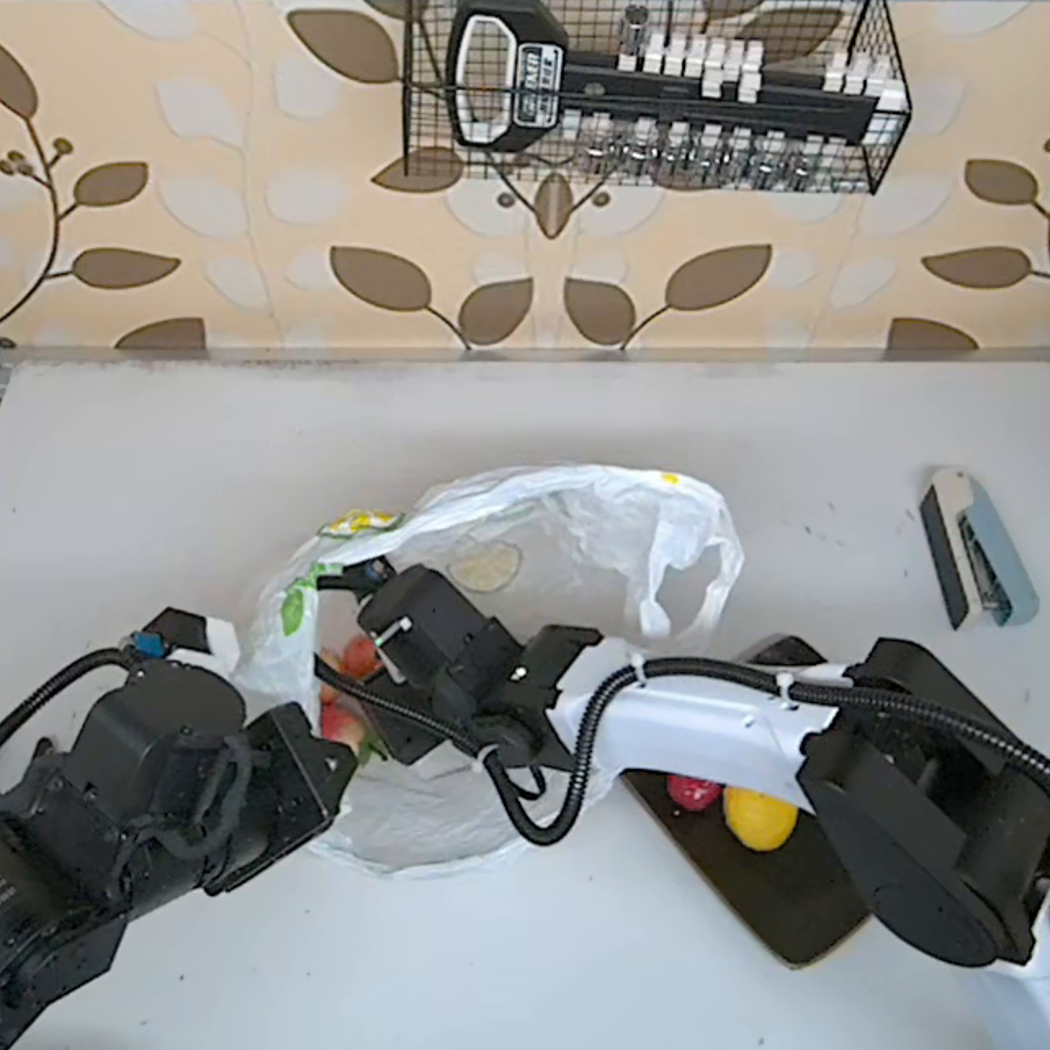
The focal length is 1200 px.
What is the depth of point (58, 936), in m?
0.483
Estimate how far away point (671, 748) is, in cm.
62.1
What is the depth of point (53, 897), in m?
0.491
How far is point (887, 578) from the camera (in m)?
1.055
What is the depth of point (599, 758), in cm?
66.9
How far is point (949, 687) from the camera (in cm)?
56.8
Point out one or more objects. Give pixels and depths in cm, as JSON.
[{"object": "grey blue stapler", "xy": [967, 545], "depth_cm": 104.3}]
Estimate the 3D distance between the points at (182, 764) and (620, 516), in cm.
35.5
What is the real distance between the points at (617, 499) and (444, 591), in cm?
12.5
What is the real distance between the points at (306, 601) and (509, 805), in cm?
17.0
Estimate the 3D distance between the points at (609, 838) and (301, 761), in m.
0.366
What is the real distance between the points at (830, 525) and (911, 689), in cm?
56.3
